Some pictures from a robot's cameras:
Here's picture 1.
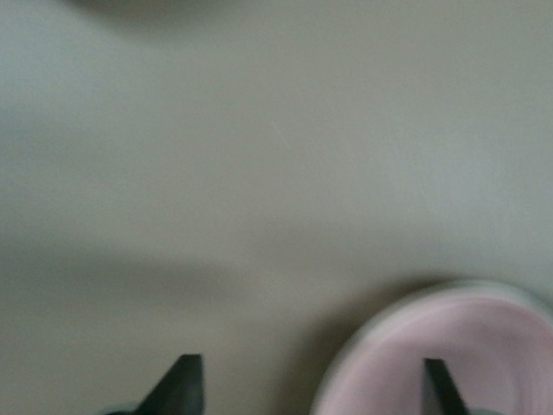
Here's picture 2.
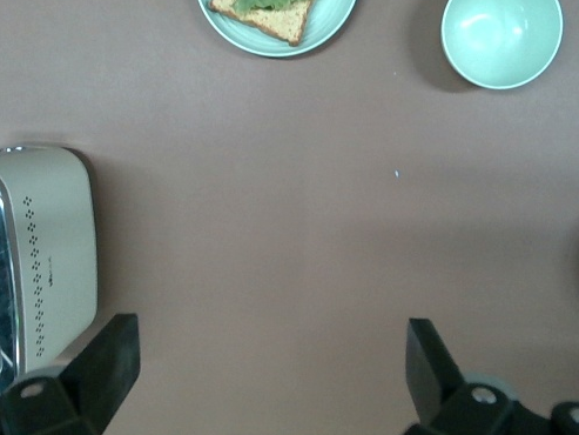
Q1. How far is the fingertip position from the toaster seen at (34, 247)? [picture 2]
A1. 15.4 in.

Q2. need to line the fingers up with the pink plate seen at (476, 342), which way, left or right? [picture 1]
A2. Right.

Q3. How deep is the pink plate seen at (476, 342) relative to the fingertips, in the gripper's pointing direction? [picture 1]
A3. 4.7 in.

